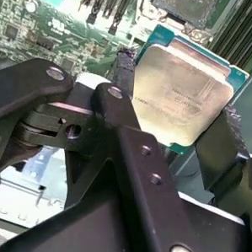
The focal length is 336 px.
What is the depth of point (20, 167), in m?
0.317
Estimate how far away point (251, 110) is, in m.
0.301
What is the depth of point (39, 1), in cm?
29.4
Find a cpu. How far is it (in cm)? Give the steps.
Location: (183, 94)
Edge pixels: (135, 66), (217, 115)
Size in the image = √((217 - 135)² + (115 - 66)²) = 96 px
Real size ≈ 4.2 cm
Distance from the camera = focal length × real size / size in the image = 336 × 4.2 / 96 = 14.7 cm
